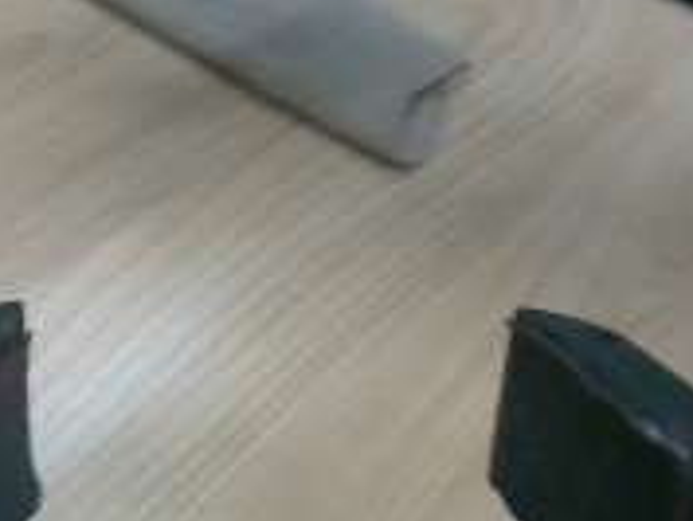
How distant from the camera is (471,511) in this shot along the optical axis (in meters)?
0.219

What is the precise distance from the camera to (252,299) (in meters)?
0.248

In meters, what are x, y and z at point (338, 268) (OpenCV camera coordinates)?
(-0.003, 0.003, 0.267)

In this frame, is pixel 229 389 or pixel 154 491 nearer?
pixel 154 491

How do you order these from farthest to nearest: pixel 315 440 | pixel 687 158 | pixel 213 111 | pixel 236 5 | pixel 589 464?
pixel 687 158
pixel 236 5
pixel 213 111
pixel 315 440
pixel 589 464

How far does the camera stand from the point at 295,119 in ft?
1.033

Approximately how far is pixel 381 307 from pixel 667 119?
0.598 ft

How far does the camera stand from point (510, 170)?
0.327 metres

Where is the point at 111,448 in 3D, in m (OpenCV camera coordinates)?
(-0.058, 0.046, 0.200)

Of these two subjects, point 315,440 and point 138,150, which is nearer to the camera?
point 315,440

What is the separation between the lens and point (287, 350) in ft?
0.782

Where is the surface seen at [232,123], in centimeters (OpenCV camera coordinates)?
(-4.1, -4.8, 30.4)

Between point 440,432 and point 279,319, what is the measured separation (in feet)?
0.178

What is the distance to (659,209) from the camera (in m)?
0.333

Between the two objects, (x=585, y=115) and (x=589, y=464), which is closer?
(x=589, y=464)

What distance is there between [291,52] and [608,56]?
0.509 feet

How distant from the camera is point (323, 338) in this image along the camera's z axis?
24.4cm

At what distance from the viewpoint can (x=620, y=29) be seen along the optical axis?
1.402 feet

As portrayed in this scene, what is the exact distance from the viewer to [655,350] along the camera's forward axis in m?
0.280

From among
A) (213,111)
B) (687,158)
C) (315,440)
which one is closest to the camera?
(315,440)

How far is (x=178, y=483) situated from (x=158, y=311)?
0.181ft

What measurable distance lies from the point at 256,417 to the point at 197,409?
0.61 inches
